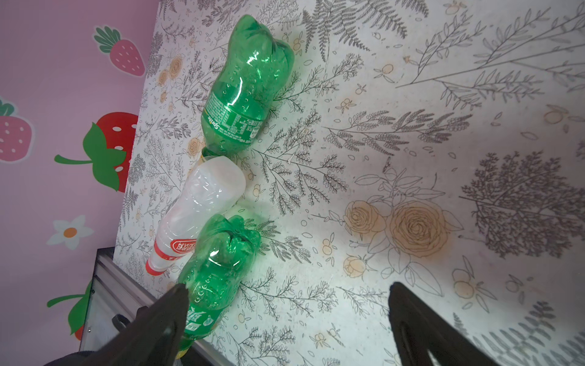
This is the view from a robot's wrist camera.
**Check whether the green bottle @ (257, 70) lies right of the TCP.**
nope

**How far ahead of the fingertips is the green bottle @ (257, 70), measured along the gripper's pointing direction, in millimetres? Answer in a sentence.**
Moving straight along its axis, the tool tip reaches the level of the green bottle @ (257, 70) after 141 mm.

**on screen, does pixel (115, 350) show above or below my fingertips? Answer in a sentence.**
In the image, pixel (115, 350) is below the fingertips.

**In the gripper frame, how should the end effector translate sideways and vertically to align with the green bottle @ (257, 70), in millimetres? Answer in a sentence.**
The alignment correction needed for the green bottle @ (257, 70) in the tool frame is 26 mm to the left and 86 mm up.

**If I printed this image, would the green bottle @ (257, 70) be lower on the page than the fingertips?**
Nope.

